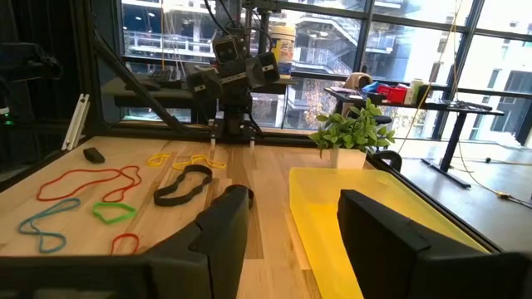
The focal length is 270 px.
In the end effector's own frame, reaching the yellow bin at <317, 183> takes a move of 0.066 m to the right, 0.164 m down and 0.325 m forward.
